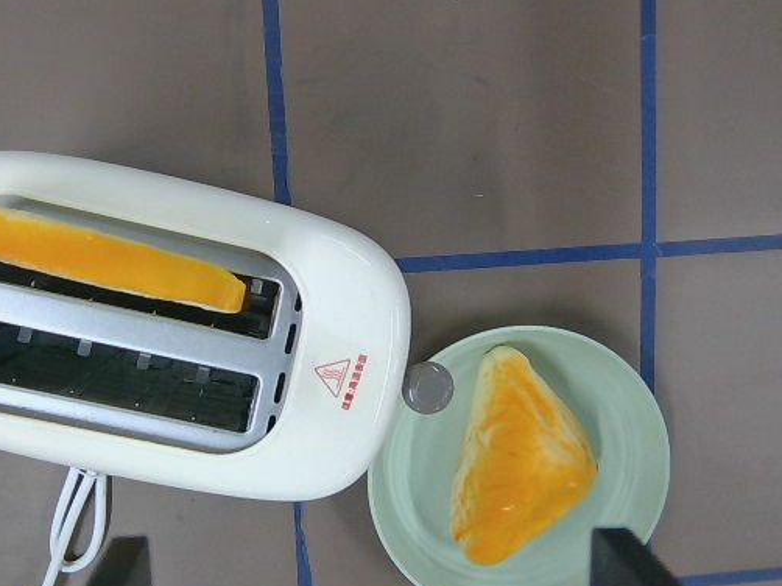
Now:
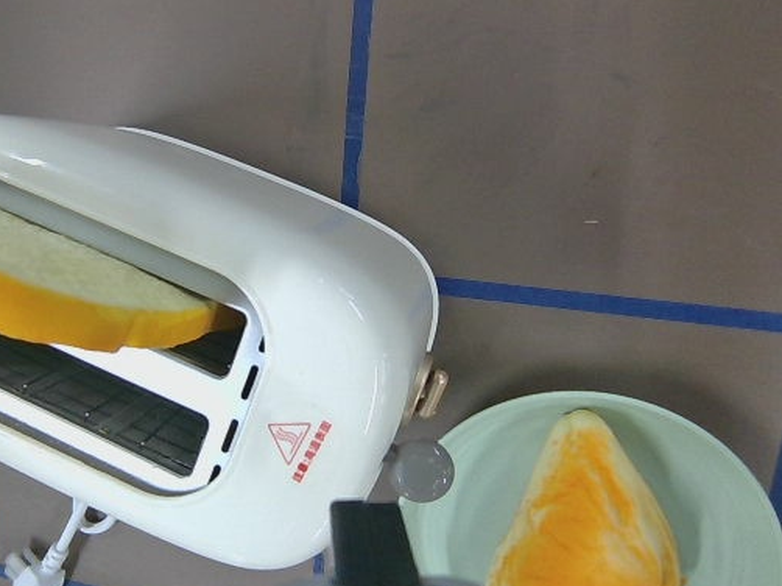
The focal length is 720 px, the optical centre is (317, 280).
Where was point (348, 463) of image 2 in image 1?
[384, 386]
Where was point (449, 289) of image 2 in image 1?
hidden
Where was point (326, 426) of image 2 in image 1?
[363, 358]
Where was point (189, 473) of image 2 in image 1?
[247, 428]
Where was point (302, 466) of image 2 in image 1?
[348, 396]
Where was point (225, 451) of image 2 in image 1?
[277, 401]
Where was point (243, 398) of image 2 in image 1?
[287, 352]
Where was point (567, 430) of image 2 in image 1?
[493, 363]
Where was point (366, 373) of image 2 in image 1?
[387, 309]
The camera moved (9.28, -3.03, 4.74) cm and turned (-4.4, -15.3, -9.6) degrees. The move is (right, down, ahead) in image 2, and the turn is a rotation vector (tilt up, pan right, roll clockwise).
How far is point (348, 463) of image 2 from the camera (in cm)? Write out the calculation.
In image 1: (384, 386)
Lens distortion: small
With the camera's turn undone = (384, 386) rotated by (4.4, 15.3, 9.6) degrees = (570, 361)
Shift in x = 570 - 348 = 222 px
Pixels from centre = 570 - 317 = 253 px
Depth = (focal length · move right - pixels from centre · move ahead) / shift = (720 · 9.28 - 253 · 4.74) / 222 = (6681.6 - 1199.22) / 222 = 5482.38 / 222 = 24.7 cm
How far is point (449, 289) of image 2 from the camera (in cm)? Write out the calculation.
In image 1: hidden, so can't triangulate
Depth ≈ 39.5 cm
